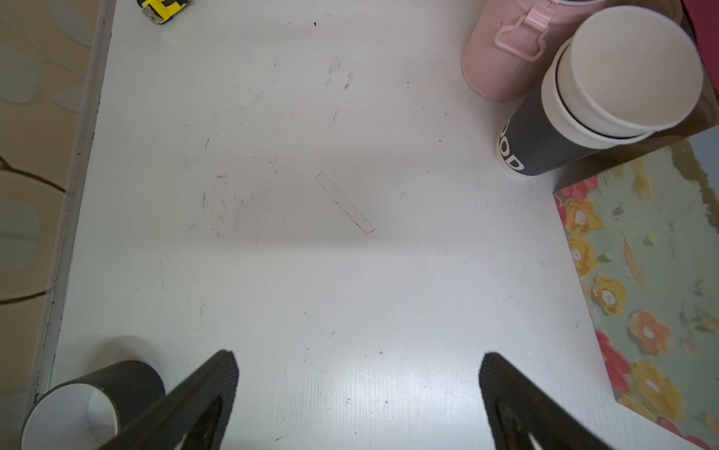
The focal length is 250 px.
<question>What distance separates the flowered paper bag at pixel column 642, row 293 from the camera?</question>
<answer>around 211 mm</answer>
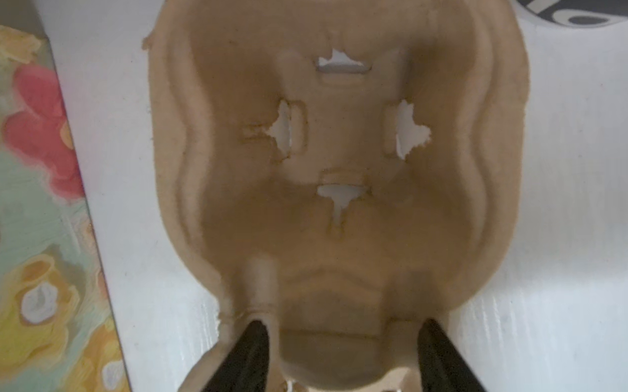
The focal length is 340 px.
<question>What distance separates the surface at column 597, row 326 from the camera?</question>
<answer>around 134 mm</answer>
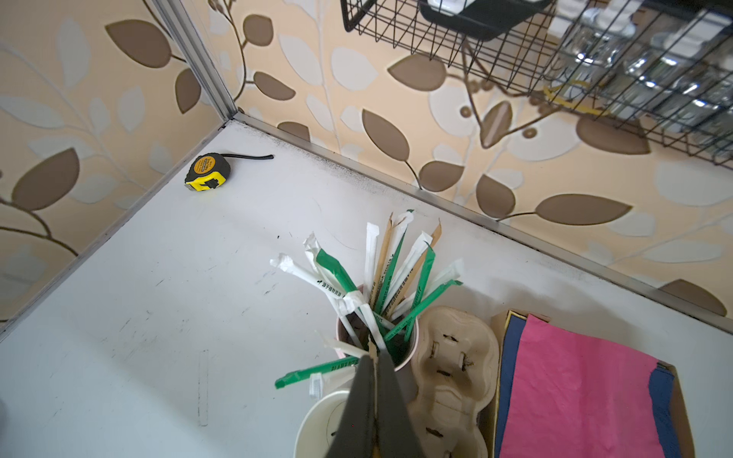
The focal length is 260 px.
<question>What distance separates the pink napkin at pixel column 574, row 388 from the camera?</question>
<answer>around 306 mm</answer>
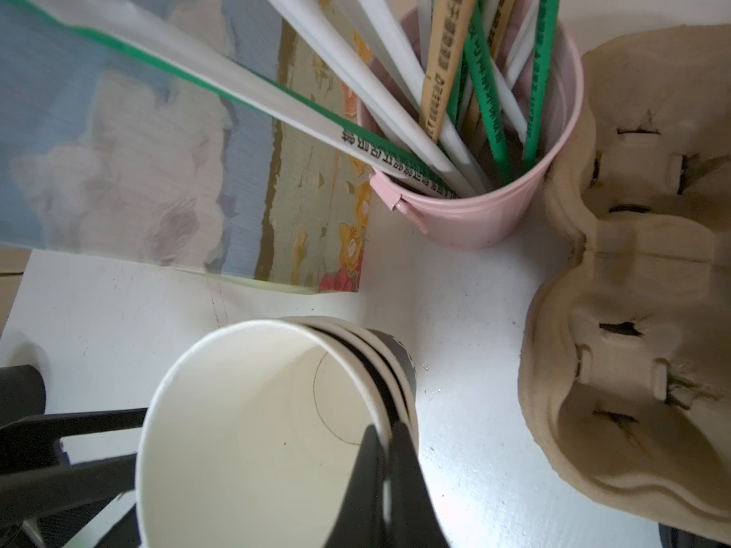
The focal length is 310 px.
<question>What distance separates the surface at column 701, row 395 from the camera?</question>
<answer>around 145 mm</answer>
